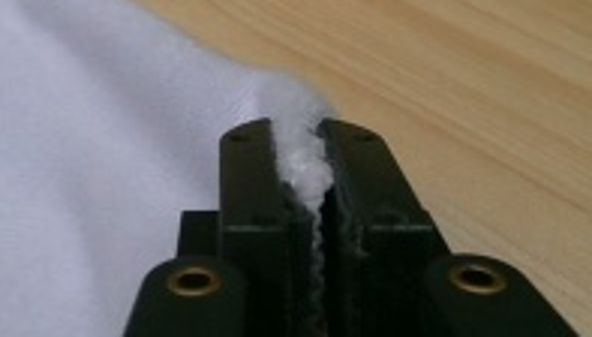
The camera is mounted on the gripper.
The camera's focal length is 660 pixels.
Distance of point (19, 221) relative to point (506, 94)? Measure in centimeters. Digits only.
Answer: 14
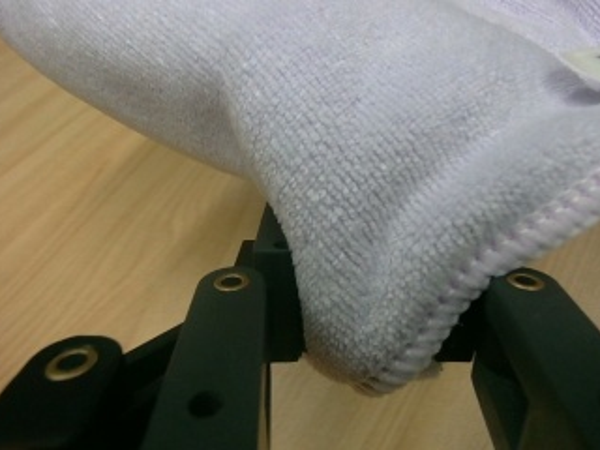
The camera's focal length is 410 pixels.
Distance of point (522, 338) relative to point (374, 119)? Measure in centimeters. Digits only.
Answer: 5
